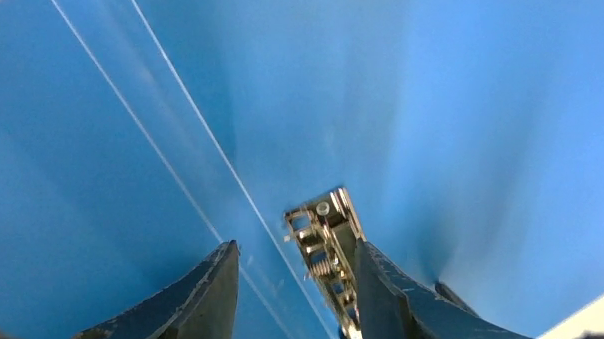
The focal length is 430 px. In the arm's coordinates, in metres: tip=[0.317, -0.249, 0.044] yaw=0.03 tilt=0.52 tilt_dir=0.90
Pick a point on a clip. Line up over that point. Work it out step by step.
Clip: at (326, 241)
Where the gripper would land: (267, 204)
Error right in the image ≈ 0.027 m
Error up in the image ≈ -0.024 m
Image right, in the arm's axes = (cos(yaw), sin(yaw)) = (cos(0.03), sin(0.03)) = (1.000, 0.030)
Image up, in the arm's axes = (-sin(yaw), cos(yaw)) = (-0.030, 1.000)
Move = error right × image right + error up × image up = 0.027 × (1.000, 0.030) + (-0.024) × (-0.030, 1.000) = (0.028, -0.023) m
Target = tip + move = (0.317, -0.249) + (0.028, -0.023) = (0.345, -0.272) m
Length of the move = √(0.028² + (-0.023)²) = 0.036 m
Already lined up (within 0.02 m)? 0.036 ≥ 0.02, so no
